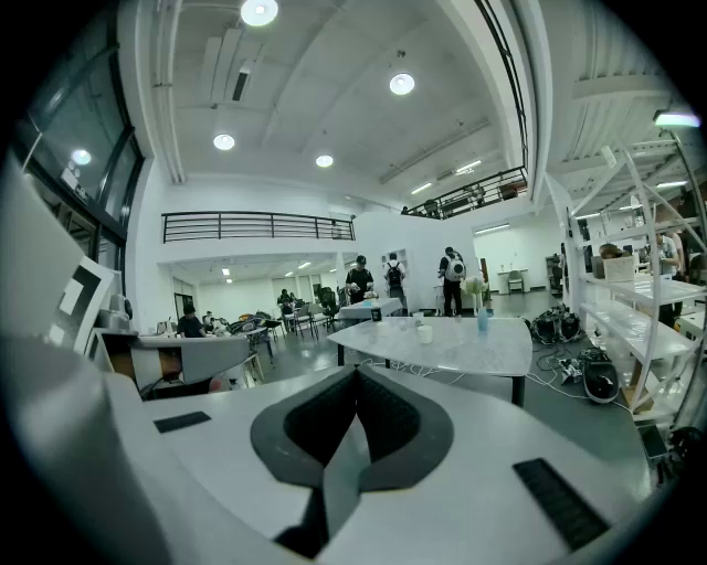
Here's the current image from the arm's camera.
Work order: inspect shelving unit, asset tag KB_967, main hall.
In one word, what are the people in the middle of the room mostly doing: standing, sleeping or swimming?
Standing

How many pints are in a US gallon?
Eight pints

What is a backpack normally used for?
It is used for carrying belongings on your back.

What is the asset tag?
The asset tag is KB_967.

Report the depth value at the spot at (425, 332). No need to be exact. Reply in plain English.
Around 0.8 m.

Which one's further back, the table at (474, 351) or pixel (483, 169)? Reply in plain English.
Pixel (483, 169) is farther.

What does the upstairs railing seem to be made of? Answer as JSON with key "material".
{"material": "metal"}

